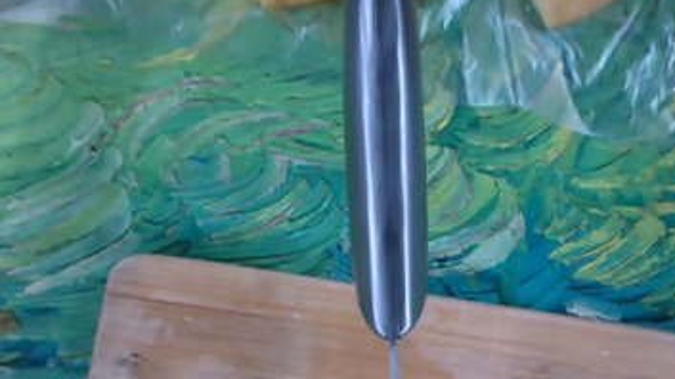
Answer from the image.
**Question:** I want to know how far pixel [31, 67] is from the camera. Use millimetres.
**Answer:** 387 millimetres

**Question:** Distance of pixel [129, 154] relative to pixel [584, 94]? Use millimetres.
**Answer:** 194 millimetres

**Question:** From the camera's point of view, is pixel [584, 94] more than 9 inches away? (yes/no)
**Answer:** yes

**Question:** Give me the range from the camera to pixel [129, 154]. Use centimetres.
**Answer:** 37.7 centimetres

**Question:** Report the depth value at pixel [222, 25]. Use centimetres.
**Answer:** 38.7 centimetres

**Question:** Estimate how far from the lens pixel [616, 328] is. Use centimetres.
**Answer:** 33.9 centimetres

